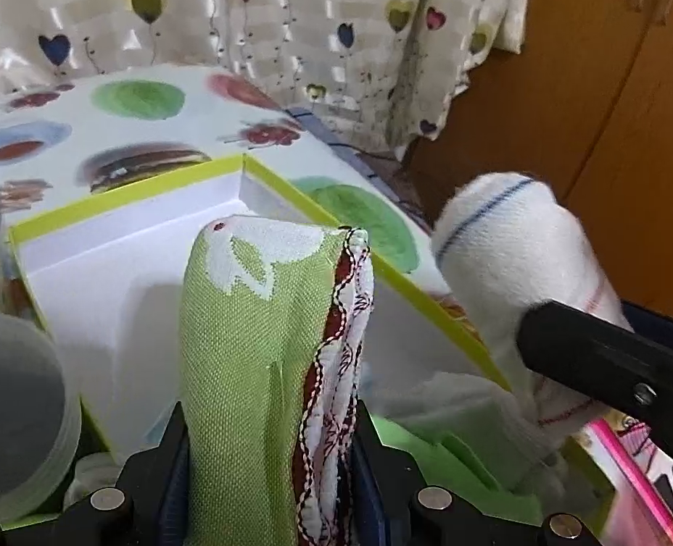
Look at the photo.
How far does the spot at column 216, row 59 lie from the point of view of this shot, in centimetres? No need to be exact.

Somewhere near 57cm.

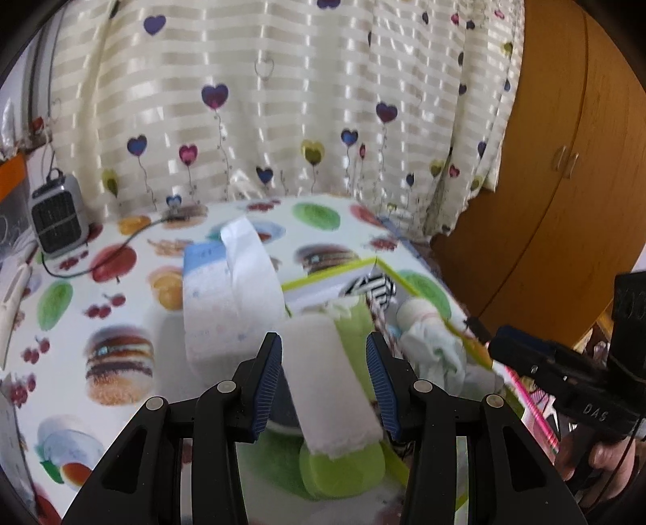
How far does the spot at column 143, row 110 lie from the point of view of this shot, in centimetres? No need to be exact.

Somewhere near 32cm.

